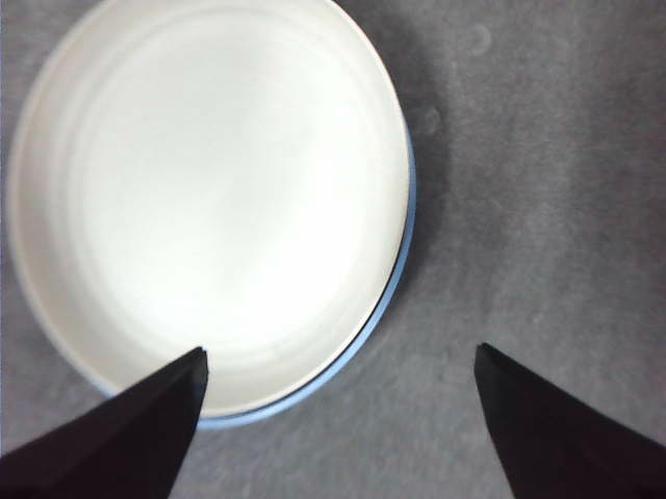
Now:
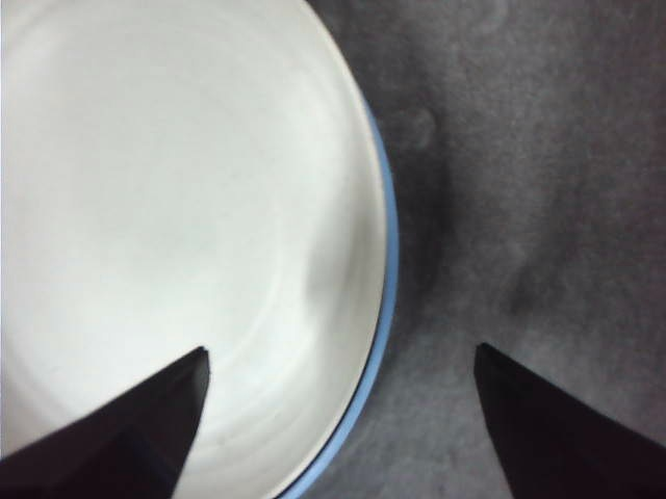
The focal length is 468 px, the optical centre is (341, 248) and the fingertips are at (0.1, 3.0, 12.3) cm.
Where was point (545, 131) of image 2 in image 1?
[516, 122]
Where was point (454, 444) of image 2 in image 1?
[450, 344]
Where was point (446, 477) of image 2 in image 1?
[444, 368]
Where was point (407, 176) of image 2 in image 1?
[419, 154]
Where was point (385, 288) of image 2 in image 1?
[404, 235]
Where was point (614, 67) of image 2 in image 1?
[563, 80]
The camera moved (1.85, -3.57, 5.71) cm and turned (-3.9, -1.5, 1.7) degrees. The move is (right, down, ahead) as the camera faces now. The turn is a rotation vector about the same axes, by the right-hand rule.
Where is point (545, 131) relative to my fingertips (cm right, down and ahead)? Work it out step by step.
Same point in image 1: (516, 122)
Lens distortion: small
With the camera's turn undone = (516, 122) rotated by (3.9, 1.5, -1.7) degrees = (530, 80)
Disparity in y = 80 − 131 = -51 px
Pixels from centre = 80 − 248 = -168 px
Depth = (focal length × move down − pixels from centre × move ahead) / disparity = (468 × (-3.57) − (-168) × 5.71) / (-51) = (-1670.76 − (-959.28)) / (-51) = -711.48 / (-51) = 14.0 cm
Right of the camera = (x − centre x) × depth / focal length = (545 − 341) × 14.0 / 468 = 6.1 cm
Down from the camera = (y − centre y) × depth / focal length = (131 − 248) × 14.0 / 468 = -3.5 cm
Offset = (right, down, depth) − fingertips = (6.1, -3.5, 14.0) − (0.1, 3.0, 12.3) = (6.0, -6.5, 1.7) cm
Between the fingers? no
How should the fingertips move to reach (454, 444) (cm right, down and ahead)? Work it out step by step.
Same point in image 1: (450, 344)
Lens distortion: small
With the camera's turn undone = (450, 344) rotated by (3.9, 1.5, -1.7) degrees = (464, 308)
Disparity in y = 308 − 444 = -136 px
Pixels from centre = 308 − 248 = 60 px
Depth = (focal length × move down − pixels from centre × move ahead) / disparity = (468 × (-3.57) − 60 × 5.71) / (-136) = (-1670.76 − 342.6) / (-136) = -2013.36 / (-136) = 14.8 cm
Right of the camera = (x − centre x) × depth / focal length = (454 − 341) × 14.8 / 468 = 3.6 cm
Down from the camera = (y − centre y) × depth / focal length = (444 − 248) × 14.8 / 468 = 6.2 cm
Offset = (right, down, depth) − fingertips = (3.6, 6.2, 14.8) − (0.1, 3.0, 12.3) = (3.5, 3.2, 2.5) cm
Between the fingers? no
